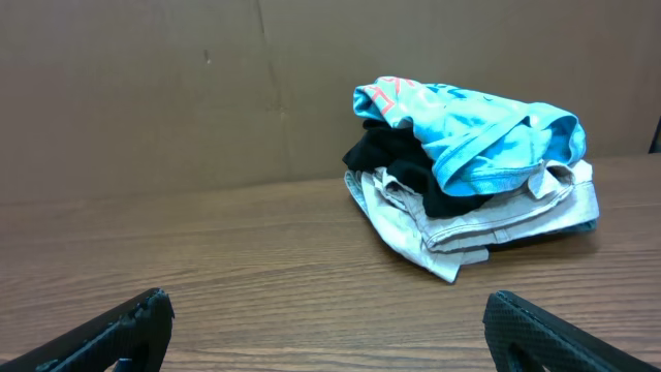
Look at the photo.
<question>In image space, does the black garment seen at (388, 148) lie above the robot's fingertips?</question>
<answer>Yes.</answer>
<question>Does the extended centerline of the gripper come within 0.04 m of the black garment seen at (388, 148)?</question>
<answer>no</answer>
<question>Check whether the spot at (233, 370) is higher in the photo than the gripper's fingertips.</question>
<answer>No.</answer>
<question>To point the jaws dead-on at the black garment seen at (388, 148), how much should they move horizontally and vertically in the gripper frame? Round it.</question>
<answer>You'd move 0.08 m right and 0.07 m down.</answer>
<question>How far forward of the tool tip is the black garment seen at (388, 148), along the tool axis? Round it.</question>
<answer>That'd be 0.34 m.</answer>
